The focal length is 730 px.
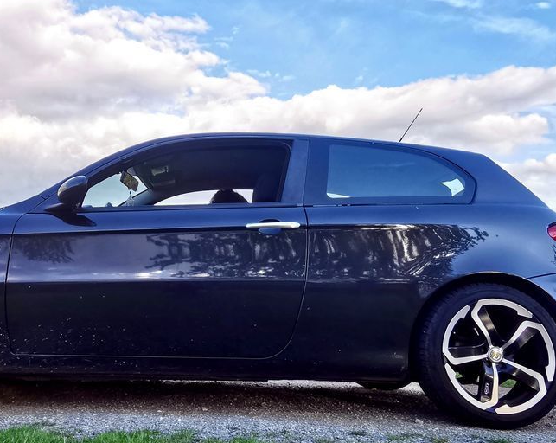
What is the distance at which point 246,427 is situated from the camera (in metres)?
3.60

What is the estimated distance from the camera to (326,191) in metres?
4.22

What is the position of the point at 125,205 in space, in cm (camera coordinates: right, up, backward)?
(-86, 9, -407)

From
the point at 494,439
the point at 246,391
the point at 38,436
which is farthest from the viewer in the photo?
the point at 246,391

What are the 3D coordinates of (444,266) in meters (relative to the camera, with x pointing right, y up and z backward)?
(0.89, -0.24, -4.14)

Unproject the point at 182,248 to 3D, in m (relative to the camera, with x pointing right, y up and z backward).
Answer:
(-0.52, -0.15, -3.94)

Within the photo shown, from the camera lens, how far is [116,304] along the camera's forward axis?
387 cm

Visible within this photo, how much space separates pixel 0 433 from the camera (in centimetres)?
295

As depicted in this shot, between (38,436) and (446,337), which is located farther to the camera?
(446,337)

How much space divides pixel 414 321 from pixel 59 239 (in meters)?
1.98

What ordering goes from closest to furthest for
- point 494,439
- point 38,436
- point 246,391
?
point 38,436
point 494,439
point 246,391

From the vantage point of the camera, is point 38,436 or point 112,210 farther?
point 112,210

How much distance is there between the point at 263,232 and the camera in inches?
158

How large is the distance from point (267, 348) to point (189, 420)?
1.85 ft

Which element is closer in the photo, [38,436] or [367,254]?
[38,436]

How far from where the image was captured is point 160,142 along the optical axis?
423cm

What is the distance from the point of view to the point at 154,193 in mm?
4253

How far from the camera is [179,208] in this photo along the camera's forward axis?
4067mm

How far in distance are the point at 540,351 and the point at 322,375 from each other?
1.18 m

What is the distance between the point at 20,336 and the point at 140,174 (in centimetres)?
112

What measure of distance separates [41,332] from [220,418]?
104cm

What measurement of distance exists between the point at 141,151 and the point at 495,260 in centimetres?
206

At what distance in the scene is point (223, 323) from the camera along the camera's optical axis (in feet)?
12.9
